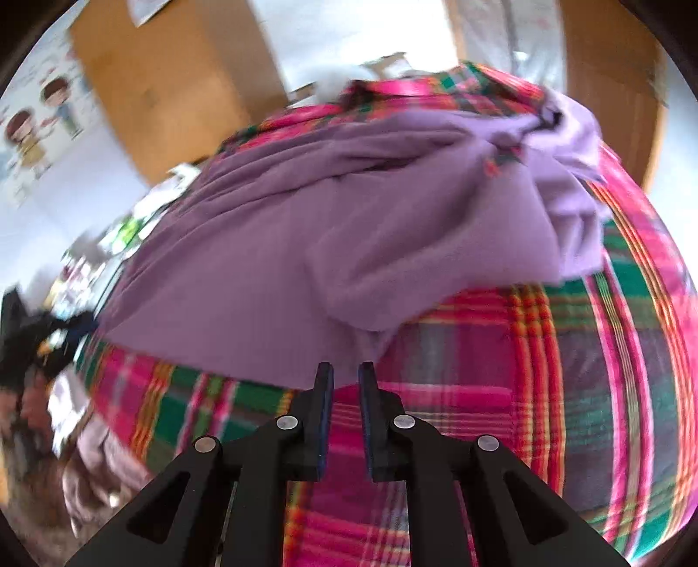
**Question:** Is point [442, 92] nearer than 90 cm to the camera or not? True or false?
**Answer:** true

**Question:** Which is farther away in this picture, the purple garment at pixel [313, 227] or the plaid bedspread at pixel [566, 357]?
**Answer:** purple garment

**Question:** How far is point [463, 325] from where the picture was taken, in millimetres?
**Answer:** 144

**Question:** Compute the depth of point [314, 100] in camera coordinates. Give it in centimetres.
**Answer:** 115.3

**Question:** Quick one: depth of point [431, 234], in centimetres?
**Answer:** 16.1

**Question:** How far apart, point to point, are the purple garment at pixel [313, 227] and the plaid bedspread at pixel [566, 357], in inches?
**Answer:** 8.1

